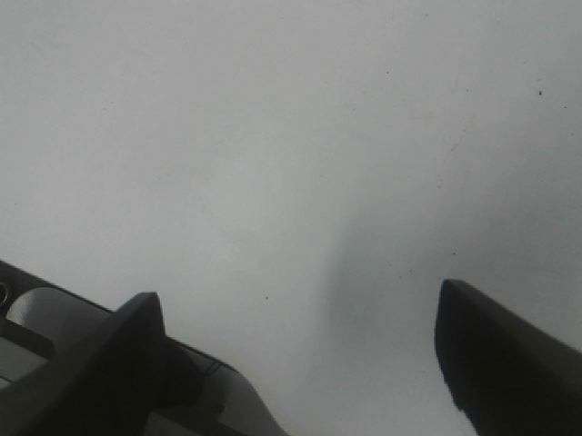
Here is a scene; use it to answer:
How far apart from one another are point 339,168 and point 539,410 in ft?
0.646

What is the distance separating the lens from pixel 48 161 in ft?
0.947

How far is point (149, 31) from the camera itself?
0.932ft

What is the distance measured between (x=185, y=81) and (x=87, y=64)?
6.5 centimetres

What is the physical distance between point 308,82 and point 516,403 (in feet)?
0.715

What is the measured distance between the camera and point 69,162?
0.287 m

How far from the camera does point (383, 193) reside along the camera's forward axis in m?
0.262

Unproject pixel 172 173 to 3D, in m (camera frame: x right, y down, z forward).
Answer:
(-0.073, -0.017, 0.278)

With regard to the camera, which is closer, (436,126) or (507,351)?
(507,351)

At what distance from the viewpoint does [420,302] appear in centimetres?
25.7

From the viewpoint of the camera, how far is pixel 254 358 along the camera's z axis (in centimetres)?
26.6

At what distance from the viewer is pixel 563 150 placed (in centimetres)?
25.2

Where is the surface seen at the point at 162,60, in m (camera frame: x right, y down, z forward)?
(-0.080, -0.087, 0.282)

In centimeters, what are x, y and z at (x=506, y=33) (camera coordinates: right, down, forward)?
(12.1, -9.5, 25.9)

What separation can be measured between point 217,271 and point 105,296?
2.85 inches

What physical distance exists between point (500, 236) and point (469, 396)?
0.574 ft

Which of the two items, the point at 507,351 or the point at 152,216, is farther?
the point at 152,216

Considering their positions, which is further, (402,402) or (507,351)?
(402,402)

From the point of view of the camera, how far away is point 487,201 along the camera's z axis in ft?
0.838

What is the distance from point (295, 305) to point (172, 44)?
17.6 cm

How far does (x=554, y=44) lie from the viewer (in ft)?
0.838
